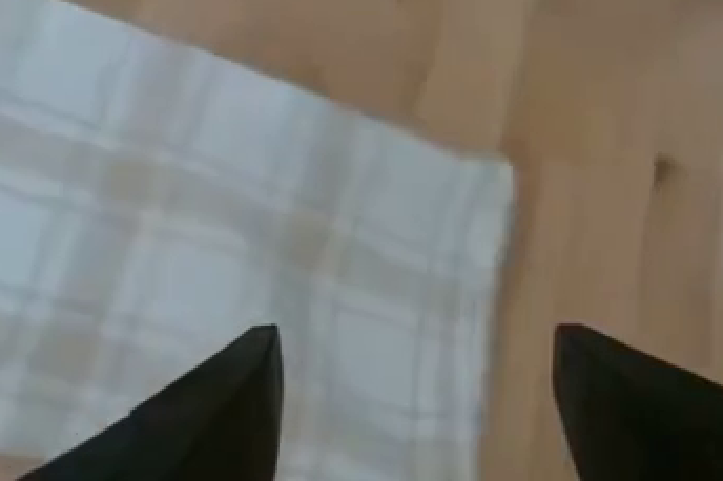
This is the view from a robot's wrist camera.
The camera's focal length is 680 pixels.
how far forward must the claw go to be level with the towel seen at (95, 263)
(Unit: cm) 15.2
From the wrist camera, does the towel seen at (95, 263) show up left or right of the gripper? left
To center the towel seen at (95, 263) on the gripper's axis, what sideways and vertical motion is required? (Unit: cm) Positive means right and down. -11.2, 4.1
